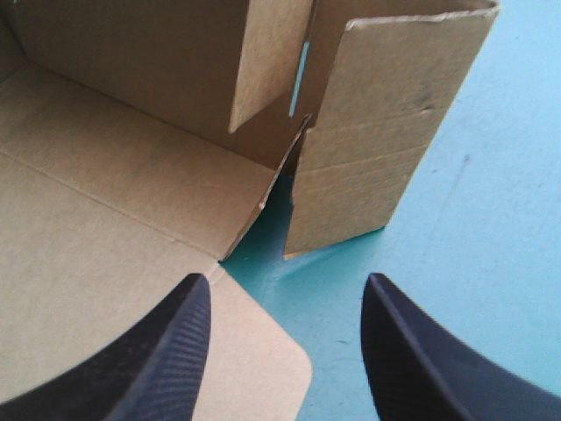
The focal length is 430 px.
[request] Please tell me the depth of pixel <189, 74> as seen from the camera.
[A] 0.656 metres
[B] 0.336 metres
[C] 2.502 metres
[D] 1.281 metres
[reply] B
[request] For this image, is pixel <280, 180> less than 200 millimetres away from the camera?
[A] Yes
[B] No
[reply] B
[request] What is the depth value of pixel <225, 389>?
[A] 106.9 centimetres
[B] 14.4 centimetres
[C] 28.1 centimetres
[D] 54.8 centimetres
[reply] C
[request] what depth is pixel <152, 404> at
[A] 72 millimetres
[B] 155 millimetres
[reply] A
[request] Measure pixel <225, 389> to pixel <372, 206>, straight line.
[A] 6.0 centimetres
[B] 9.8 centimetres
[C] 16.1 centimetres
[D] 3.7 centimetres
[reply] C
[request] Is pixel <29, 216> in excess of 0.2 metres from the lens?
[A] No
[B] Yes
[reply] B
